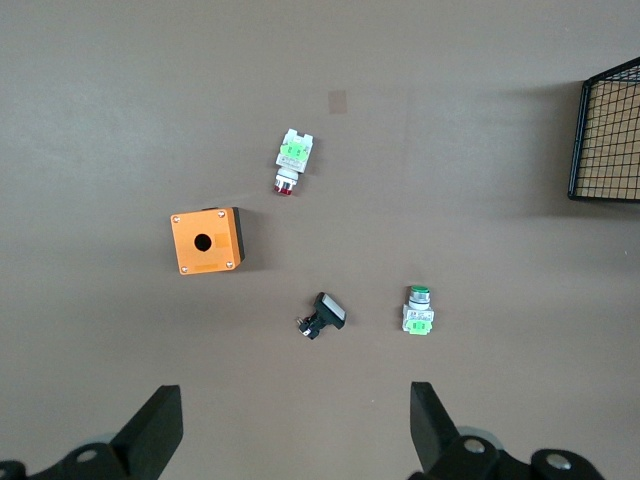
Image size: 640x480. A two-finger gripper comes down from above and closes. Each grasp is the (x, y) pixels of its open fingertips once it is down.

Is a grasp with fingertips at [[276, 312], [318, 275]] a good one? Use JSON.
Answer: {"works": false, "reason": "misses"}

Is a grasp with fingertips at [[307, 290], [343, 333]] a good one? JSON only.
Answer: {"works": true}

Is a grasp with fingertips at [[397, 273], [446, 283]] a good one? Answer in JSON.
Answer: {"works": false, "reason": "misses"}

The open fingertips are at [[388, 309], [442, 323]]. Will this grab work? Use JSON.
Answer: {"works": true}

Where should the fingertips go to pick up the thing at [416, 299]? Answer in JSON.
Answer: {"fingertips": [[396, 306], [436, 309]]}

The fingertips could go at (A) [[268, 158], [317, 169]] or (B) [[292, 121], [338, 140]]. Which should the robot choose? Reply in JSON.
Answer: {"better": "A", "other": "slips"}

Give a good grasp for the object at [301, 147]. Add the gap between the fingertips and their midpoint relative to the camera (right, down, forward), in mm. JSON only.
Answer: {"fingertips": [[272, 156], [312, 170]], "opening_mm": 57, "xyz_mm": [-41, -109, 522]}

